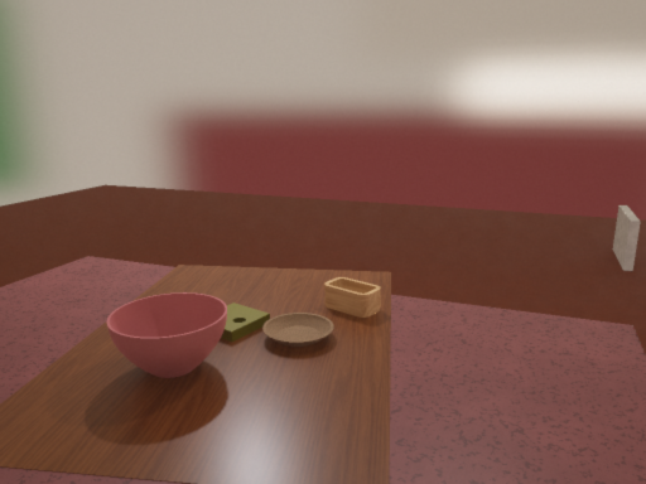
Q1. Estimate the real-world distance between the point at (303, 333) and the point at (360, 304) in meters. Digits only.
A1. 0.091

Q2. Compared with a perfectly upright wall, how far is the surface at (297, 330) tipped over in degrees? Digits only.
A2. 88

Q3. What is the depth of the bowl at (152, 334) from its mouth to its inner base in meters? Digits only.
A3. 0.054

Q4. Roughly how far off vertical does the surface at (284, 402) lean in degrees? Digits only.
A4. 90

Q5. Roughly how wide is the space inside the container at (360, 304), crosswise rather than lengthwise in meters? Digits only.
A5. 0.032

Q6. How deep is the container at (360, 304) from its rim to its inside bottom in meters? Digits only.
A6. 0.026

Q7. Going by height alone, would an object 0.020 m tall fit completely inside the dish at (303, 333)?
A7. no

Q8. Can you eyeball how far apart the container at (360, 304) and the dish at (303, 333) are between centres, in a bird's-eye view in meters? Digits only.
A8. 0.115

